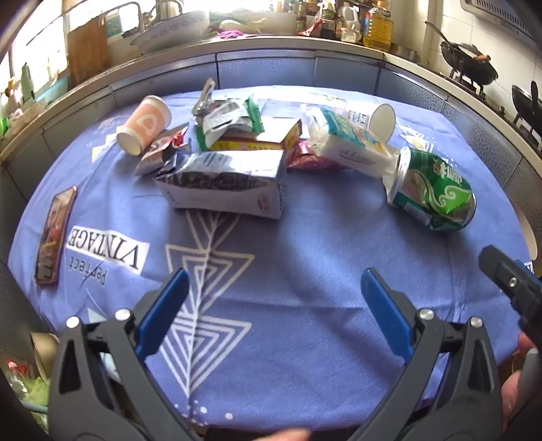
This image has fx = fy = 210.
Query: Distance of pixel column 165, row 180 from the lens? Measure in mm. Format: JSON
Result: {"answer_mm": 174}
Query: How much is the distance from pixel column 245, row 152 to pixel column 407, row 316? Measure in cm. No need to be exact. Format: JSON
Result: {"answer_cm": 17}
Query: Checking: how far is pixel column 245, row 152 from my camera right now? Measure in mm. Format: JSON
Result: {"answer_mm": 175}
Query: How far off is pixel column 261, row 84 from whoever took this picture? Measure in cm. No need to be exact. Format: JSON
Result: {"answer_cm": 66}
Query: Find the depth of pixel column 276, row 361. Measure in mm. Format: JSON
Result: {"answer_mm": 128}
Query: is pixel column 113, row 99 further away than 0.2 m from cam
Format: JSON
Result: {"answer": true}
